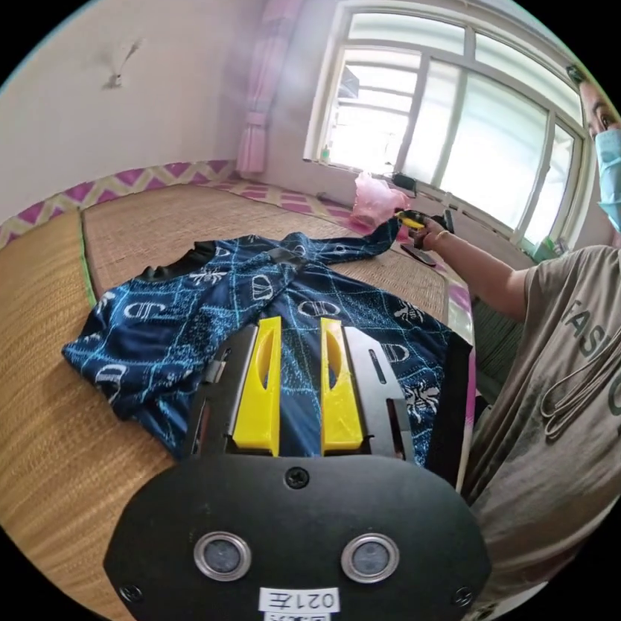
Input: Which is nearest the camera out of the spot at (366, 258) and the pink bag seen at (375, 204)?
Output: spot at (366, 258)
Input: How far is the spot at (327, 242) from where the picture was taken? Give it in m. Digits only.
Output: 1.052
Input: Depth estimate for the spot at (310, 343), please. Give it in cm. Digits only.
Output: 52.7
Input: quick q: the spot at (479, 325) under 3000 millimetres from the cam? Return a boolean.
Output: True
